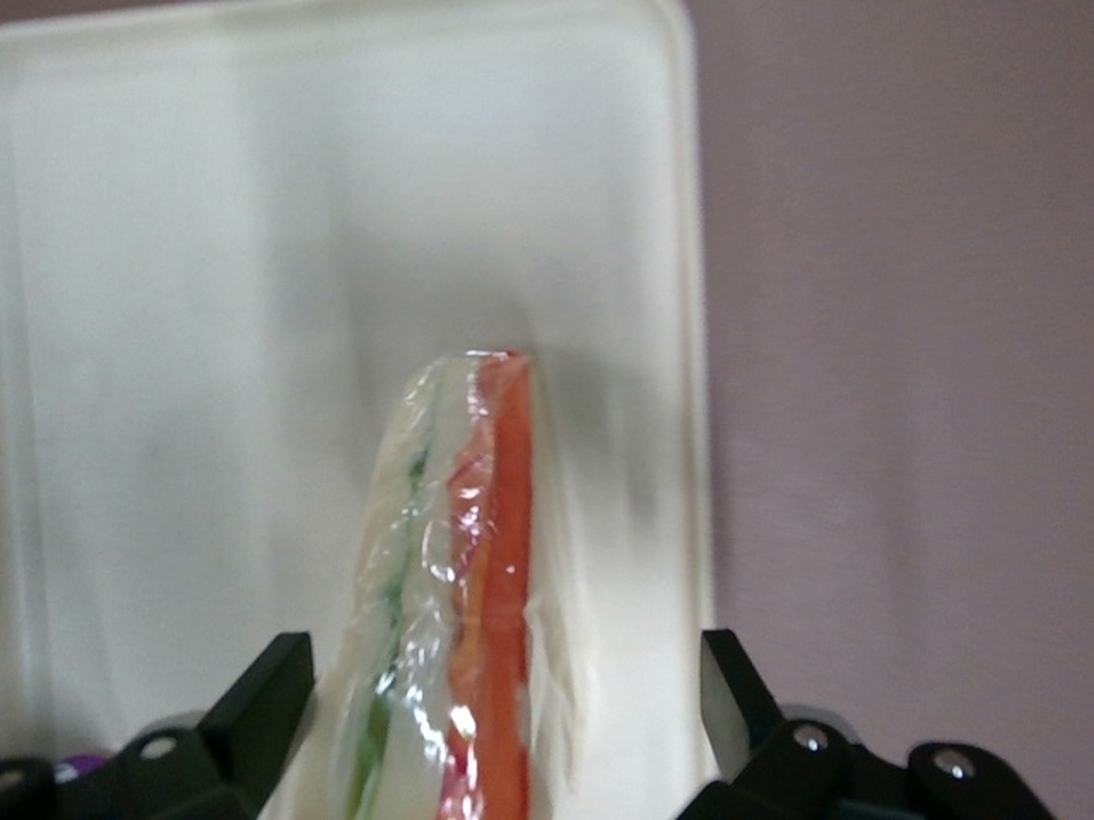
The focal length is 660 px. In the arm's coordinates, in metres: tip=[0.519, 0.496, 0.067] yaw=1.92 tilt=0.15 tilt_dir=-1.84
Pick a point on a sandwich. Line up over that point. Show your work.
Sandwich: at (470, 579)
Spot straight below the gripper: (513, 636)
Error right in the image: about -0.006 m
Error up in the image: about 0.017 m
Image right, in the arm's axes = (cos(yaw), sin(yaw)) = (cos(1.92), sin(1.92)) = (-0.342, 0.940)
Image up, in the arm's axes = (-sin(yaw), cos(yaw)) = (-0.940, -0.342)
Move = error right * image right + error up * image up = -0.006 * (-0.342, 0.940) + 0.017 * (-0.940, -0.342) = (-0.014, -0.011) m
Target = tip + move = (0.519, 0.496) + (-0.014, -0.011) = (0.505, 0.485) m
Distance to move = sqrt((-0.014)^2 + (-0.011)^2) = 0.018 m
Lined up before moving (within 0.02 m)? 0.018 < 0.02, so yes
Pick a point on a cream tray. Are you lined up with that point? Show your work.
Cream tray: at (170, 257)
Spot straight below the gripper: (513, 636)
Error right in the image: about -0.137 m
Error up in the image: about 0.109 m
Image right, in the arm's axes = (cos(yaw), sin(yaw)) = (cos(1.92), sin(1.92)) = (-0.342, 0.940)
Image up, in the arm's axes = (-sin(yaw), cos(yaw)) = (-0.940, -0.342)
Move = error right * image right + error up * image up = -0.137 * (-0.342, 0.940) + 0.109 * (-0.940, -0.342) = (-0.056, -0.166) m
Target = tip + move = (0.519, 0.496) + (-0.056, -0.166) = (0.463, 0.330) m
Distance to move = sqrt((-0.056)^2 + (-0.166)^2) = 0.175 m
Lined up (within 0.02 m)? 0.175 >= 0.02, so no
